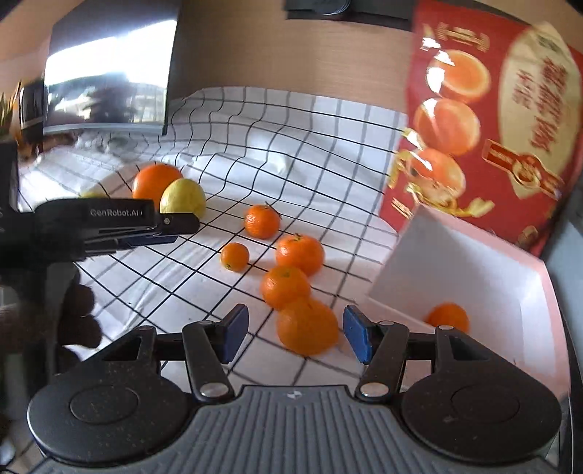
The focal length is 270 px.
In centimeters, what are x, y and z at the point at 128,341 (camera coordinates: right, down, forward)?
(-5.5, 3.2, 7.3)

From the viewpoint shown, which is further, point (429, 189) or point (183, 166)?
point (183, 166)

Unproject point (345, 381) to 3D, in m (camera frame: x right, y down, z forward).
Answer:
(0.040, 0.108, 0.194)

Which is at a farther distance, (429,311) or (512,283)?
(512,283)

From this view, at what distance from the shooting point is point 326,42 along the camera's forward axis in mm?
357

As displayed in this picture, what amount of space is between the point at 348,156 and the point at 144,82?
1.293ft

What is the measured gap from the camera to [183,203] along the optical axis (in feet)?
1.02

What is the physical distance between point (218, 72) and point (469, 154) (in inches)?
18.78

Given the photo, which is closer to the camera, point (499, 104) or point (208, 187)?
point (499, 104)

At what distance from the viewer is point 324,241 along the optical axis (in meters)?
0.35

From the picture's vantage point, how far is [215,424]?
0.145 ft

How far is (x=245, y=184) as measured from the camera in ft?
1.42

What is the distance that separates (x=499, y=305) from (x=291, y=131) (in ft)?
1.38

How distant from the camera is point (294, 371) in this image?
199 mm

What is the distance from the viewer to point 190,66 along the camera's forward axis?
465 millimetres

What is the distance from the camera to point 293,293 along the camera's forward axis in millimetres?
229

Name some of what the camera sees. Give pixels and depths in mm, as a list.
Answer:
- small kumquat-sized orange fruit (235, 256): 275 mm
- checked cloth (233, 153): 461 mm
- blurred mandarin (308, 325): 193 mm

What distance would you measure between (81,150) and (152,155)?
0.20 metres
